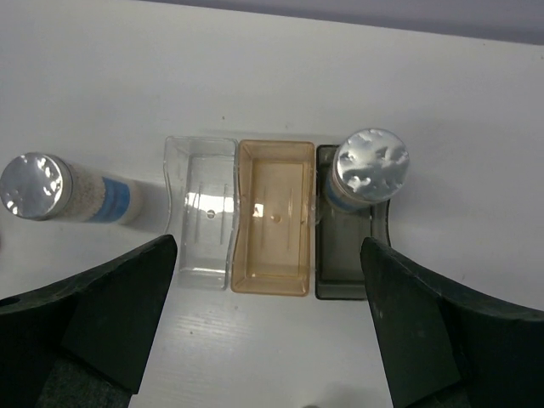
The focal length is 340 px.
[request] Depth to the spot at (x=528, y=291), please.
A) 38 centimeters
B) 18 centimeters
C) 27 centimeters
[reply] A
[request] Depth to the spot at (x=310, y=196), please.
A) 140 centimeters
B) 75 centimeters
C) 40 centimeters
[reply] C
[request] Depth to the spot at (x=377, y=217), please.
A) 102 centimeters
B) 163 centimeters
C) 64 centimeters
D) 40 centimeters
[reply] D
[request] Depth to the spot at (x=185, y=118), please.
A) 42 centimeters
B) 15 centimeters
C) 25 centimeters
[reply] A
[request] Depth to the spot at (x=471, y=267), please.
A) 39 centimeters
B) 26 centimeters
[reply] A
[request] Depth to the spot at (x=450, y=377), please.
A) 7 centimeters
B) 15 centimeters
C) 10 centimeters
[reply] A
[request] depth of the spot at (x=176, y=229)
A) 41 centimeters
B) 61 centimeters
[reply] A
